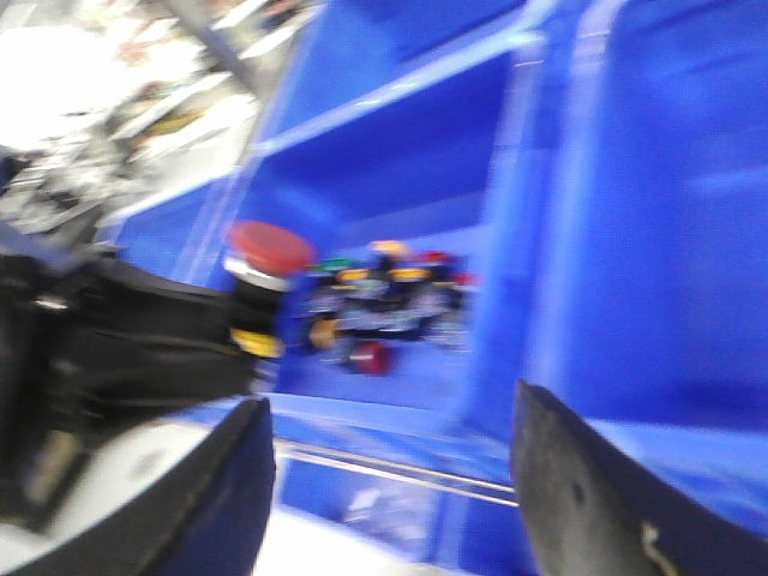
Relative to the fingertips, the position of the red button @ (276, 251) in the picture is higher.
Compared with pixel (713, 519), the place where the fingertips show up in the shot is higher.
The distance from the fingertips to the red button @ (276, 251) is 5.8 in.
